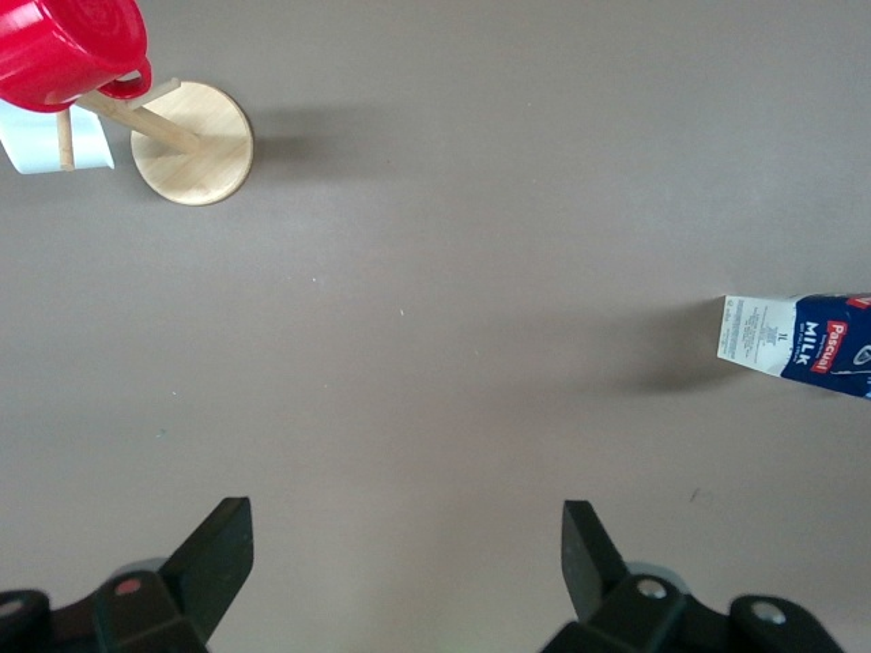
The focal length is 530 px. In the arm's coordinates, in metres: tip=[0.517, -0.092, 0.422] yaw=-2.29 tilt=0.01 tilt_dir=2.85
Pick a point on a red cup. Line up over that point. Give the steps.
Red cup: pixel (68, 48)
Spot straight below the gripper: (429, 350)
Error right in the image ~ -0.177 m
Error up in the image ~ 0.200 m
Image right, in the arm's axes = (cos(yaw), sin(yaw)) = (cos(-2.29), sin(-2.29)) = (-0.659, -0.752)
Image up, in the arm's axes = (-sin(yaw), cos(yaw)) = (0.752, -0.659)
Move = error right * image right + error up * image up = -0.177 * (-0.659, -0.752) + 0.200 * (0.752, -0.659) = (0.267, 0.001) m
New position = tip + move = (0.517, -0.092) + (0.267, 0.001) = (0.784, -0.091) m
Distance to move = sqrt(0.267**2 + 0.001**2) = 0.267 m
Lined up before moving (within 0.02 m)? 0.267 >= 0.02, so no
